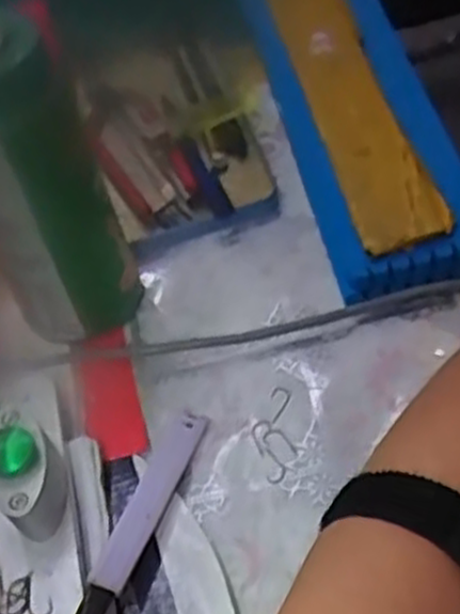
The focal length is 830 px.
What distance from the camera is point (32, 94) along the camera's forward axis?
1.235ft

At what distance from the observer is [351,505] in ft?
0.88

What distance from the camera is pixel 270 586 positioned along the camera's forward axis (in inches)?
13.58

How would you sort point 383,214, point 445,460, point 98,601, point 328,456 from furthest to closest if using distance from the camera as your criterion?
point 383,214, point 328,456, point 98,601, point 445,460

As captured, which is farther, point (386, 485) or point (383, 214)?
point (383, 214)

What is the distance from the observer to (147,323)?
1.524ft

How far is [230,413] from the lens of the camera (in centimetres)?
40.9

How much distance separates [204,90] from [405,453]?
1.110 ft

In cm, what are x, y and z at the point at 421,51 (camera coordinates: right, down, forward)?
(29.5, -37.9, 135.1)

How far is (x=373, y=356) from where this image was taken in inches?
16.27

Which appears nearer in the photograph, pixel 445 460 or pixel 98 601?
pixel 445 460

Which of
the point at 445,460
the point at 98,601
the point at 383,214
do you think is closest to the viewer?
the point at 445,460

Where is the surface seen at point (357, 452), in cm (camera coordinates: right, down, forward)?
(6.0, 6.8, 38.3)

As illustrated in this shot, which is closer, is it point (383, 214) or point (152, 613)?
point (152, 613)

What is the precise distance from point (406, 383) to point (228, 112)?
0.718 ft

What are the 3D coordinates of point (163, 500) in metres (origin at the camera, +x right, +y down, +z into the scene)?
(-0.030, 0.087, 0.370)

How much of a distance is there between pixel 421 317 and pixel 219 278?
11.4 centimetres

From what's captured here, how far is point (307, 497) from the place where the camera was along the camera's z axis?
1.218 feet

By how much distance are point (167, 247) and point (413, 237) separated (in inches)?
5.84

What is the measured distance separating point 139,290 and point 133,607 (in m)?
0.18

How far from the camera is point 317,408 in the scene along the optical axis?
0.40 metres

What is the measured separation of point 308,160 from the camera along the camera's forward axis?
0.49 meters

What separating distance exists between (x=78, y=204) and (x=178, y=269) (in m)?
0.08
